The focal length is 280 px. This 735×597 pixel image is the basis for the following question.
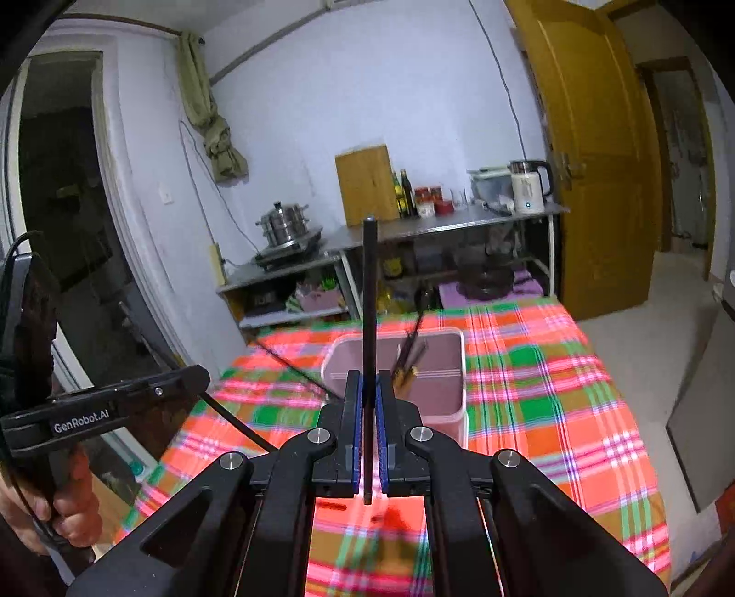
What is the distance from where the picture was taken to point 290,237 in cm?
138.5

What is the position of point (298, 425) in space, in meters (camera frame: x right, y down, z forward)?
(-0.100, 0.177, 0.394)

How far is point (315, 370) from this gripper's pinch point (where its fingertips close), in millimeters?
410

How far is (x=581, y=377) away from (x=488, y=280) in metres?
1.061

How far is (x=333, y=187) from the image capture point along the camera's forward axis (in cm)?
154.1

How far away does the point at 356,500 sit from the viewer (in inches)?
10.70

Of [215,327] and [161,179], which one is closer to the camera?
[161,179]

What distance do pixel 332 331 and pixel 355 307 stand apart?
74.2 centimetres

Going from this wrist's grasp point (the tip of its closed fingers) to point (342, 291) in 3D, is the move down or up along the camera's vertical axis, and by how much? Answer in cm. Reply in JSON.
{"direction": "up", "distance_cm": 11.7}

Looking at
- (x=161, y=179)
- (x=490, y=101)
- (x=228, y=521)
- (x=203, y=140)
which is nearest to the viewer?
(x=228, y=521)

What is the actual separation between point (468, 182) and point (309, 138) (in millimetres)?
949

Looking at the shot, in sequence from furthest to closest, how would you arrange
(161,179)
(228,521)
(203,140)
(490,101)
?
(203,140) → (490,101) → (161,179) → (228,521)

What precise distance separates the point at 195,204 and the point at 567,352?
64.73 inches

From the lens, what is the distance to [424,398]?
28.0 centimetres

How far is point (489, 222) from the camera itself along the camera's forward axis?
107.7 centimetres

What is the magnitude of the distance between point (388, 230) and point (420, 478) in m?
1.324

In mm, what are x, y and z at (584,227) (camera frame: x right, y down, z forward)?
(1115, -413, 1072)

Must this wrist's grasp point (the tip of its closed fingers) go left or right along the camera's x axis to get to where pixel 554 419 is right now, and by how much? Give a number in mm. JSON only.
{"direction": "right", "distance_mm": 236}

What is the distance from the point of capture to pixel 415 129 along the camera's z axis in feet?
4.323

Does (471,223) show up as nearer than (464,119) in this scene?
Yes

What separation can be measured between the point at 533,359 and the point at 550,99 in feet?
4.277

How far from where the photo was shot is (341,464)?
7.0 centimetres

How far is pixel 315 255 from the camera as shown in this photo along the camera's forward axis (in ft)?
4.403

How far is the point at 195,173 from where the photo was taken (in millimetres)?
1243

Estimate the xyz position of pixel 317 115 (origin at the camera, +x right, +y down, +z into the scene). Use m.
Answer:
(-0.274, -1.113, 1.342)

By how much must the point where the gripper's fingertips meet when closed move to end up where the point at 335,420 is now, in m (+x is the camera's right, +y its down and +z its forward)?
(-0.011, 0.002, -0.039)

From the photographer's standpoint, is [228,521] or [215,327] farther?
[215,327]
